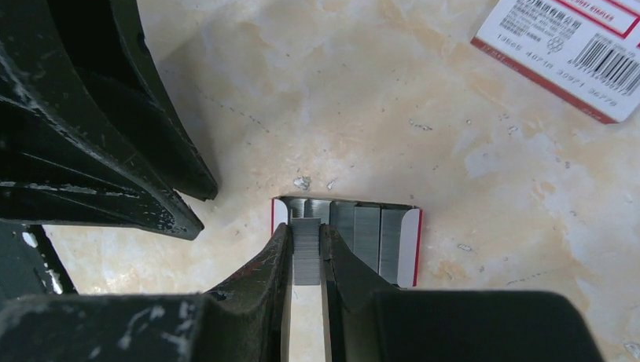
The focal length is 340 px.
What's the distance to the spot at pixel (106, 84) from the camera position? around 5.4 inches
the depth at the spot at pixel (397, 249)? around 6.3 inches
The spot at pixel (168, 106) closer than the spot at pixel (274, 305)? no
dist the spot at pixel (594, 107) to the spot at pixel (168, 106)? around 7.1 inches
Tell me how far into the scene the spot at pixel (171, 54) sits, measured from the camera. around 7.2 inches
I'm checking: the spot at pixel (594, 107) further than 2 inches from the camera? yes
What depth would a depth sensor at the camera report for the spot at pixel (289, 107)? around 6.8 inches
